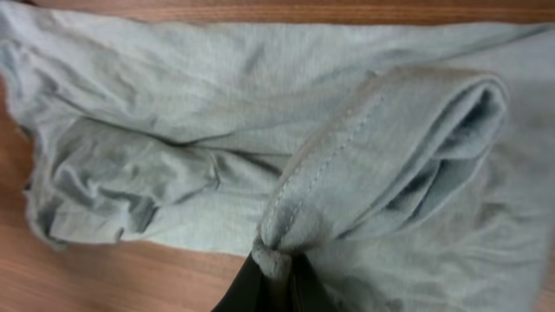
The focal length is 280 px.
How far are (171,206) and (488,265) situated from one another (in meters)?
0.24

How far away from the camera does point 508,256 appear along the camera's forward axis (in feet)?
0.59

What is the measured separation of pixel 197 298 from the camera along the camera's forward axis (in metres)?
0.27

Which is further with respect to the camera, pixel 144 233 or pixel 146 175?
pixel 144 233

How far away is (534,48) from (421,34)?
0.197 feet

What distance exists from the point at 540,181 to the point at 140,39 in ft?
0.99

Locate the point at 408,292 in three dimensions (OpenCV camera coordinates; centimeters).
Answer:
(9.4, 9.7, 19.7)

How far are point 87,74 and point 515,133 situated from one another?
0.33 meters

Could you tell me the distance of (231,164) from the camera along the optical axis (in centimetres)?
22.3

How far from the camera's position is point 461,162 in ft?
0.56

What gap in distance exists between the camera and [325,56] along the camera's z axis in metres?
0.20

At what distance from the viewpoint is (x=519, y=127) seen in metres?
0.17

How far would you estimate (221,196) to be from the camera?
23.3cm

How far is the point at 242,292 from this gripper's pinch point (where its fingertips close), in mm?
35

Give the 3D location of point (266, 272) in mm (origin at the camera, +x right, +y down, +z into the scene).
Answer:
(-2, 30, 72)

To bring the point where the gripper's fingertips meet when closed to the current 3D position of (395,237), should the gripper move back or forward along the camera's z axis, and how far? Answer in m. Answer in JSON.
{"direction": "forward", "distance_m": 0.093}

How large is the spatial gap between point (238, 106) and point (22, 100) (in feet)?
0.71

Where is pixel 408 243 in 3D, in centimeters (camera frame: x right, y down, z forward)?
(9.0, 6.0, 18.9)

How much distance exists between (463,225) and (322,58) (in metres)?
0.15

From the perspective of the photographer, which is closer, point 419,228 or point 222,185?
point 419,228

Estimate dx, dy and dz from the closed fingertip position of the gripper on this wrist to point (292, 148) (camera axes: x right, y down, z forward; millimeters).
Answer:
(14, -40, 120)

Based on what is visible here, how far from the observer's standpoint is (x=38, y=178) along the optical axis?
271mm

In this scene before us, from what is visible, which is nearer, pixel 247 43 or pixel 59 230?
pixel 247 43

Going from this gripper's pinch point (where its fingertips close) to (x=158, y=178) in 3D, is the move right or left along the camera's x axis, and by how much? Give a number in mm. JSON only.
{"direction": "left", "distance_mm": 89}

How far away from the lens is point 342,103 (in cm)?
19.8
